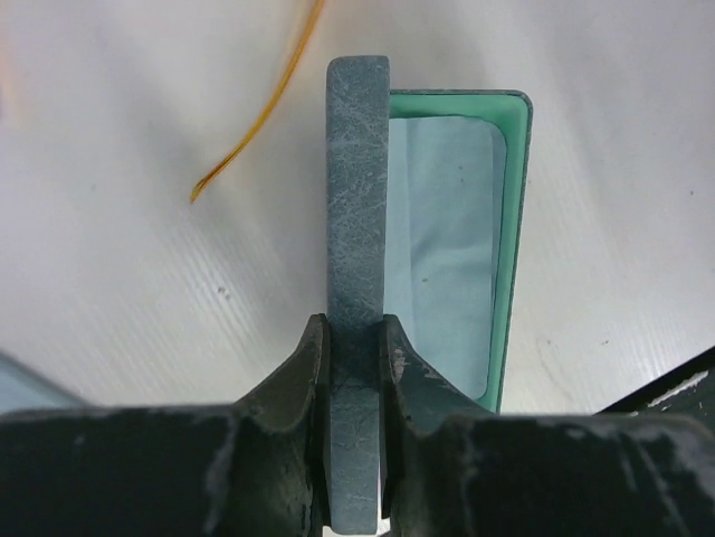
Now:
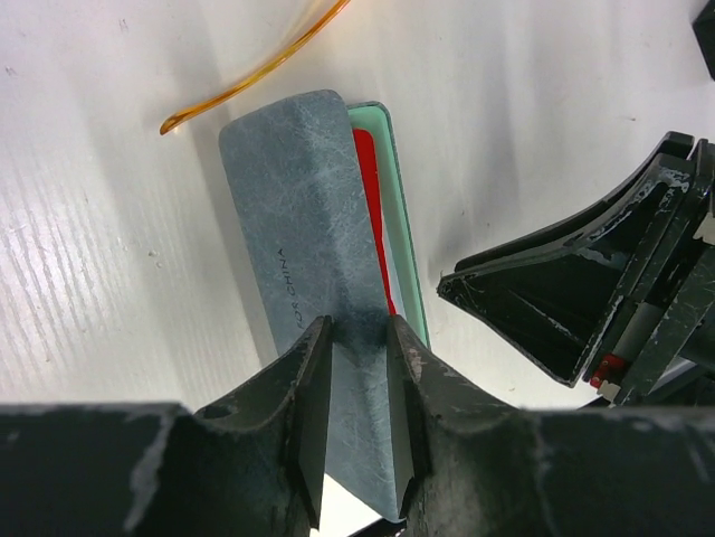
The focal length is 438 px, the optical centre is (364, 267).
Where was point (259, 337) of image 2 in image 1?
hidden
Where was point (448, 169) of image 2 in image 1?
hidden
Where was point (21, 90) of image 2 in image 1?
[103, 196]
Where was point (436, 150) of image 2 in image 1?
hidden
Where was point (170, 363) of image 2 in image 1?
[259, 369]
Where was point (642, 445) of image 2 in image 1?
on the gripper
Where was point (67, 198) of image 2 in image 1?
[152, 264]
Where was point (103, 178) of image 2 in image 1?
[171, 242]
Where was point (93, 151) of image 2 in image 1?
[159, 224]
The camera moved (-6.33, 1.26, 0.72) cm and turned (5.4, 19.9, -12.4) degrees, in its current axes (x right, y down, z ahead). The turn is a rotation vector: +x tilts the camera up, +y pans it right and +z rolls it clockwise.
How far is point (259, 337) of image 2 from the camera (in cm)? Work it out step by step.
Match in image 1: hidden, so can't triangulate
Depth by eye: about 21.3 cm
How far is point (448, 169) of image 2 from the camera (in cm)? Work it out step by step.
Match in image 1: hidden, so can't triangulate
Depth by eye: about 24.4 cm
